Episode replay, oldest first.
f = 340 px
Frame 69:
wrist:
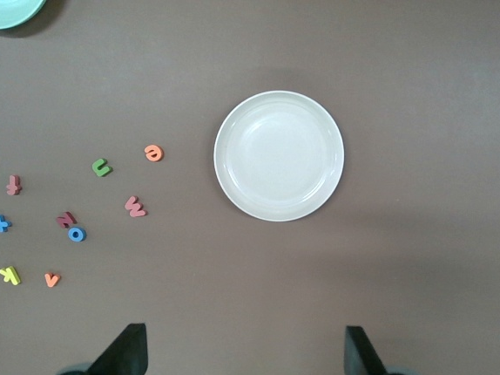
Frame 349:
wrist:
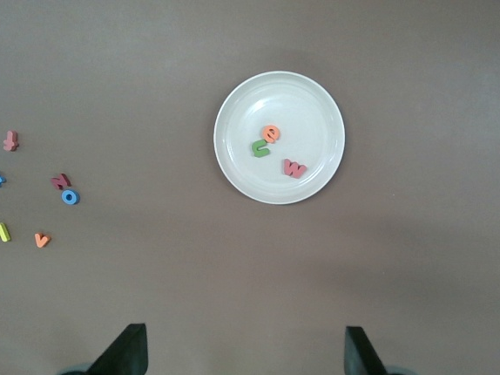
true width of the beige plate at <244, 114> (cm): 20.0
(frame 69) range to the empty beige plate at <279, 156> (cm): 53.4
